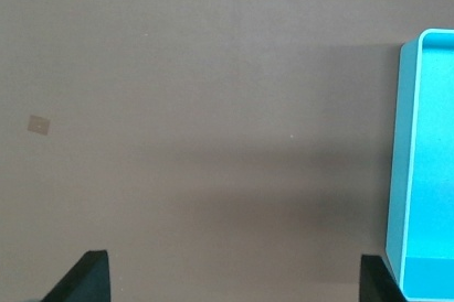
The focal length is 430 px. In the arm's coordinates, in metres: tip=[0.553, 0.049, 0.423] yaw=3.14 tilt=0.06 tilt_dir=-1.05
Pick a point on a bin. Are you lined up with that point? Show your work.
Bin: at (405, 164)
Spot straight below the gripper: (265, 133)
Error right in the image: about 0.169 m
Error up in the image: about -0.030 m
Image right, in the arm's axes = (cos(yaw), sin(yaw)) = (cos(3.14), sin(3.14)) = (-1.000, 0.002)
Image up, in the arm's axes = (-sin(yaw), cos(yaw)) = (-0.002, -1.000)
Move = error right * image right + error up * image up = 0.169 * (-1.000, 0.002) + (-0.030) * (-0.002, -1.000) = (-0.169, 0.030) m
Goal = tip + move = (0.553, 0.049) + (-0.169, 0.030) = (0.384, 0.079) m
Distance to move = sqrt((-0.169)^2 + 0.030^2) = 0.172 m
Lined up (within 0.02 m)? 0.172 >= 0.02, so no
